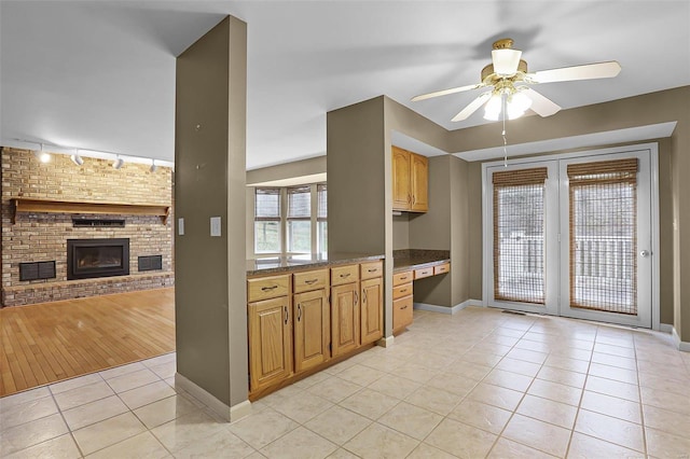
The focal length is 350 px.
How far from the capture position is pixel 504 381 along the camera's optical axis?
270 cm

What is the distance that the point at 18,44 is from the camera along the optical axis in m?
2.47

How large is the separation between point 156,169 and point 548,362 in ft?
23.2

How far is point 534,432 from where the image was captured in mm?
2041

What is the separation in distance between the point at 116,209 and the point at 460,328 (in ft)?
20.0

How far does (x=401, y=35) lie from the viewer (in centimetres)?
237

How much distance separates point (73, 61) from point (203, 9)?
1.41 metres

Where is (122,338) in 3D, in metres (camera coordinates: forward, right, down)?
(3.81, -2.41, 1.19)

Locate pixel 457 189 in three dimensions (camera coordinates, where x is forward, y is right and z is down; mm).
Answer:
(4922, 1578, -566)

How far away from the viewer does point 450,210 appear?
4.76m

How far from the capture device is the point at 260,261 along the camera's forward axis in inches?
115

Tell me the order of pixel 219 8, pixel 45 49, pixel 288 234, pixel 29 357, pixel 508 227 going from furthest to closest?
pixel 288 234 → pixel 508 227 → pixel 29 357 → pixel 45 49 → pixel 219 8

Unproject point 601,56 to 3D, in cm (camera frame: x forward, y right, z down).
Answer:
(266, 194, -131)

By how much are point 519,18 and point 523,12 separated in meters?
0.06

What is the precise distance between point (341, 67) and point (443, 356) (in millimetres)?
2683

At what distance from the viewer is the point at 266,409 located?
7.60ft

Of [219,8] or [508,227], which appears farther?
[508,227]

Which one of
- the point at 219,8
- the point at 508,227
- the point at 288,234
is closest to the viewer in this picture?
the point at 219,8

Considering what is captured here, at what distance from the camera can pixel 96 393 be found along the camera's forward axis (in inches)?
102

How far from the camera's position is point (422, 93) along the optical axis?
3355mm

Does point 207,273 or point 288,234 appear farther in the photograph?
point 288,234

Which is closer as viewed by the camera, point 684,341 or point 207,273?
point 207,273

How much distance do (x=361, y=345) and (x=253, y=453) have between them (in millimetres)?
1509
